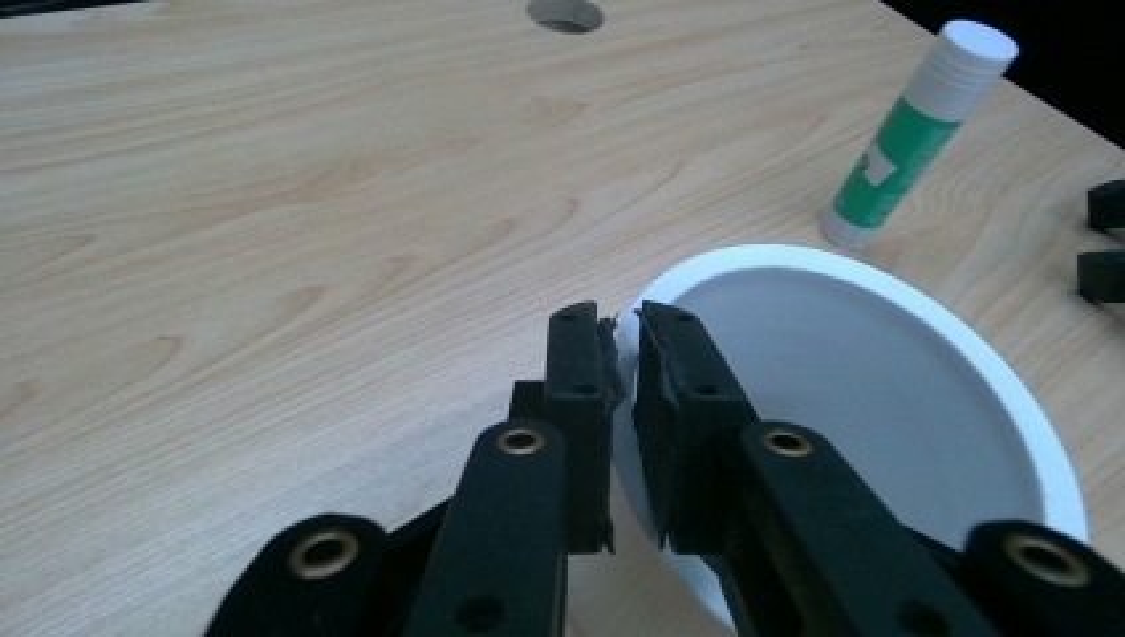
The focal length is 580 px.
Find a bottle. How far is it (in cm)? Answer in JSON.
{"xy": [967, 62], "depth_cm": 19.6}
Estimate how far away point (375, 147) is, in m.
0.272
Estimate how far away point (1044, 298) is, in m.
0.266
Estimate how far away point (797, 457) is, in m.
0.066
